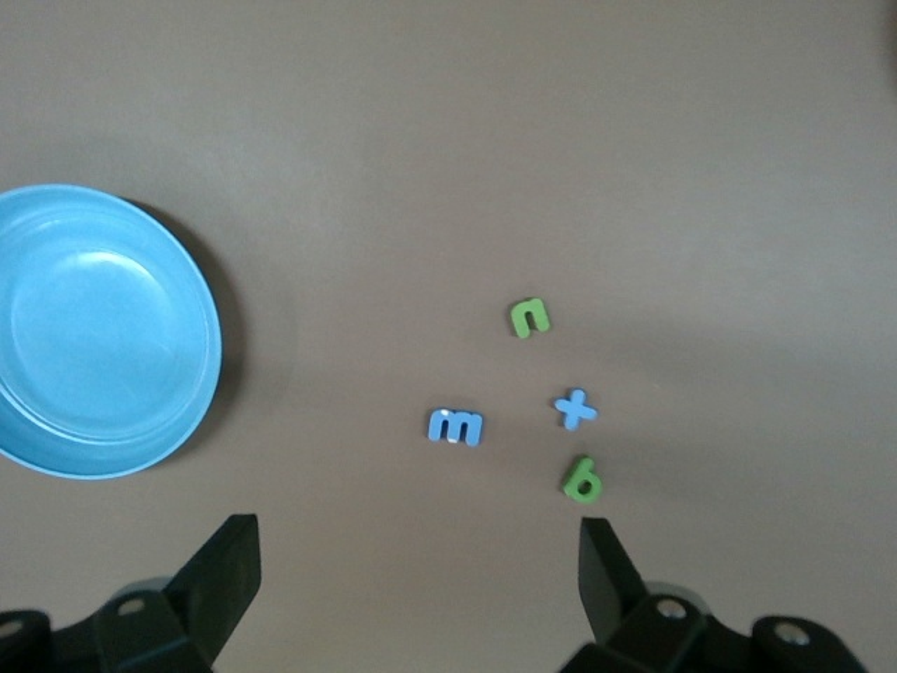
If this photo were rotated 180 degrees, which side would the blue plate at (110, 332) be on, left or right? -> Right.
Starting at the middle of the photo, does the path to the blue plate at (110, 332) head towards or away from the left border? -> Towards.
